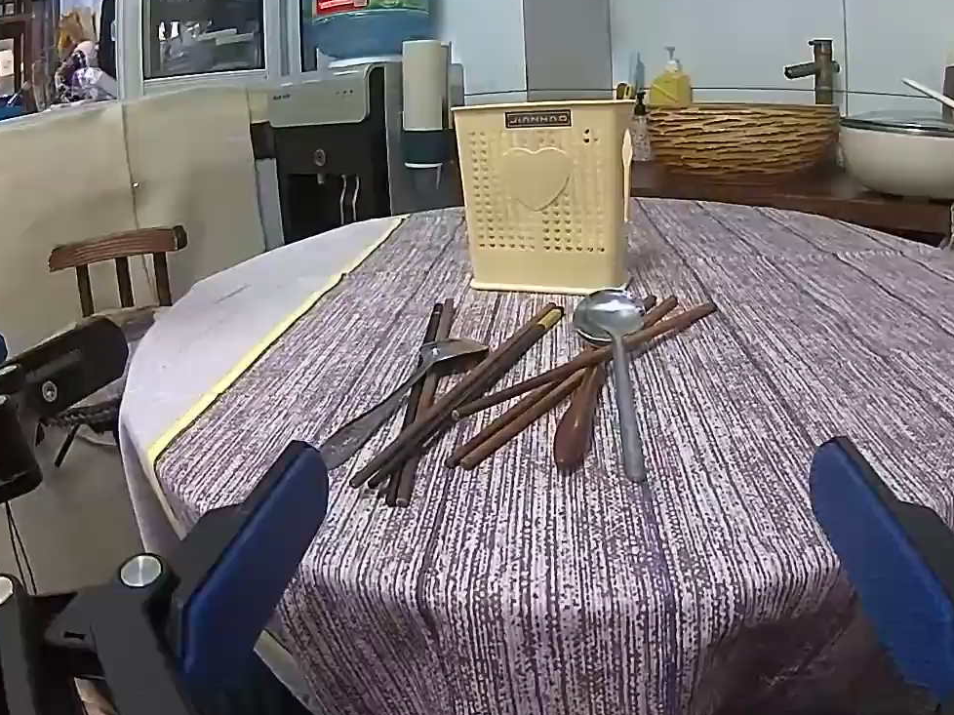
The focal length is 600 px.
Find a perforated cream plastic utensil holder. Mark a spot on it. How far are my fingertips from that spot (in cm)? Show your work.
Where the fingertips would meet: at (572, 438), depth ≈ 12.9 cm
Perforated cream plastic utensil holder: at (542, 195), depth ≈ 47.1 cm
Forward = object depth − fingertip depth = 47.1 − 12.9 = 34.2 cm
Right of the fingertips ≈ -2.1 cm
Down from the fingertips ≈ -9.7 cm
Distance = √(forward² + right² + down²) = √(34.2² + (-2.1)² + (-9.7)²) = 35.6 cm
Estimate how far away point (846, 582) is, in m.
0.18
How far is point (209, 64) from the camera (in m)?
1.07
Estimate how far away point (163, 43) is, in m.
0.96
